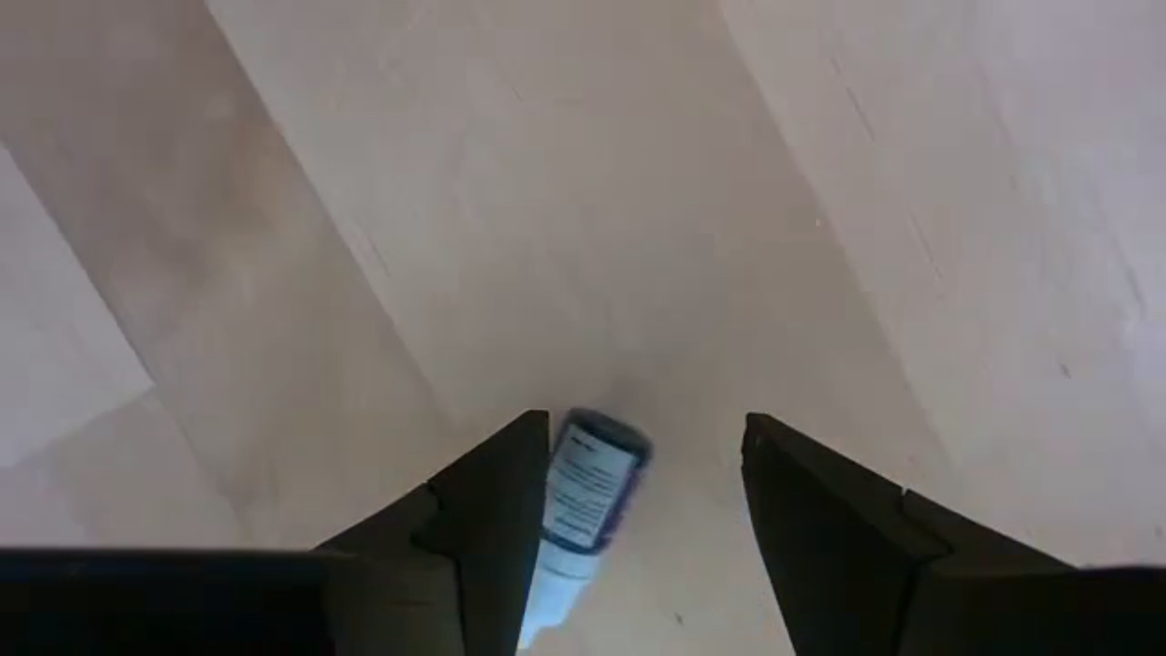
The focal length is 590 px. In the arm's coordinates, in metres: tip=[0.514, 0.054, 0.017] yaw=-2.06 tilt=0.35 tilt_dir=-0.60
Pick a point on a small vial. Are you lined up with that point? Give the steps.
Small vial: at (580, 496)
Spot straight below the gripper: (631, 419)
Error right in the picture: about -0.011 m
Error up in the picture: about -0.014 m
Picture right, in the arm's axes = (cos(yaw), sin(yaw)) = (cos(-2.06), sin(-2.06)) = (-0.470, -0.883)
Picture up, in the arm's axes = (-sin(yaw), cos(yaw)) = (0.883, -0.470)
Move = error right * picture right + error up * picture up = -0.011 * (-0.470, -0.883) + (-0.014) * (0.883, -0.470) = (-0.007, 0.016) m
New position = tip + move = (0.514, 0.054) + (-0.007, 0.016) = (0.507, 0.070) m
Length of the move = sqrt((-0.007)^2 + 0.016^2) = 0.017 m
Lined up (within 0.02 m)? 0.017 < 0.02, so yes
